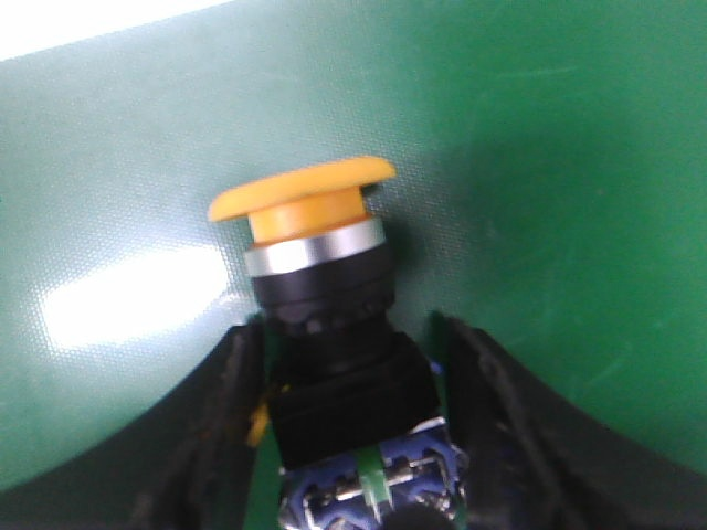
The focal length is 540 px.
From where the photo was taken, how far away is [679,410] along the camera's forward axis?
0.133 meters

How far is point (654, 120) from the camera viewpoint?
13.3 centimetres

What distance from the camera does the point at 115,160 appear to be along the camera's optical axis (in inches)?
5.12

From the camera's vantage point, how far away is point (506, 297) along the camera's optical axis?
132 mm

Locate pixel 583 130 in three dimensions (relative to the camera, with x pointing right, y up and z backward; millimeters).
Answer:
(56, 27, -132)

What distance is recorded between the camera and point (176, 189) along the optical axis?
131 millimetres

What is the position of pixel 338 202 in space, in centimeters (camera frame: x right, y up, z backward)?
(-0.3, 0.8, -10.9)

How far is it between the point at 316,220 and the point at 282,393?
0.114 feet

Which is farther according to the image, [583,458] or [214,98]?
[214,98]

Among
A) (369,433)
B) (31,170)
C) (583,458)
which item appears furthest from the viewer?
(31,170)

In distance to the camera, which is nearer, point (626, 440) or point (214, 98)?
point (626, 440)

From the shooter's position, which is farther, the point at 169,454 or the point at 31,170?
the point at 31,170

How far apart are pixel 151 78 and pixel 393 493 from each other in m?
0.107

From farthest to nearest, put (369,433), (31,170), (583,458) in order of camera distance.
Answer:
(31,170), (369,433), (583,458)

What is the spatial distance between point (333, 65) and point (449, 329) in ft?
0.224

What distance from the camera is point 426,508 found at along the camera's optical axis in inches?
2.54

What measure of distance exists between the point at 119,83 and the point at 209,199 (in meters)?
0.034

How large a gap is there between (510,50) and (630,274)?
0.062 meters

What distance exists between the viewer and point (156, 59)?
0.427 ft

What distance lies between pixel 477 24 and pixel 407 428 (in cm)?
9.4

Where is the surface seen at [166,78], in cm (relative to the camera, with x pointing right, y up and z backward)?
(-4.5, 3.9, -13.0)

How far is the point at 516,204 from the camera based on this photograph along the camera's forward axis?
0.132 meters

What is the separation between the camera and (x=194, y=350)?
13.3cm
